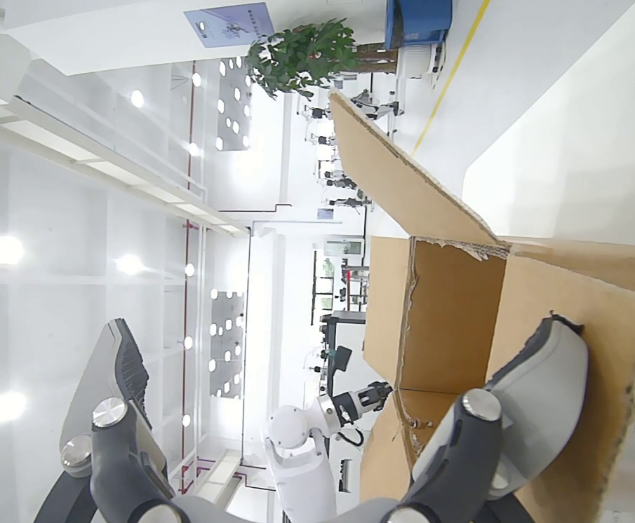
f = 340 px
1. I need to know which of the point at (71,23) and the point at (231,260) is farther from the camera.
the point at (231,260)
2. Please determine how far apart the point at (358,12) and the point at (71,23) are. No need to be exact.
7 ft
3. Camera distance of the point at (170,50)? No need to be exact.
9 ft
4. What distance separates the point at (358,12) from the camera? No need to be exact.
8 ft
5. Is the point at (6,242) nearer than 22 ft to the camera or not? Return a boolean.
true
6. Report the depth value at the point at (67,179). No need to be exact.
13 ft
7. How much is the distance from the point at (67,179) to the point at (231,260)? No need to be exact.
9 ft
